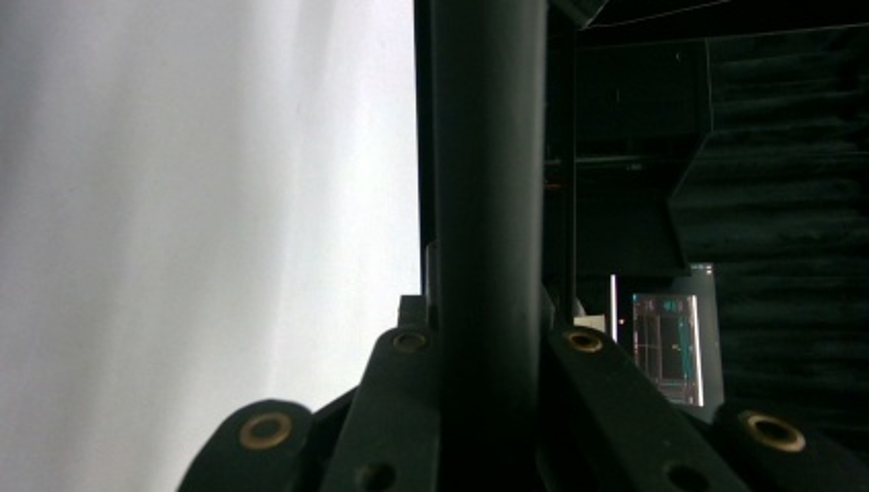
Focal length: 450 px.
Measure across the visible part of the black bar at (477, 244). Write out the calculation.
True span: about 1.2 cm
Edges: (439, 244), (540, 244)
Span in the image = 540 - 439 = 101 px
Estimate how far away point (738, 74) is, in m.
2.049
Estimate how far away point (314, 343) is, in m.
0.208
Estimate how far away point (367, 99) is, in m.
0.262
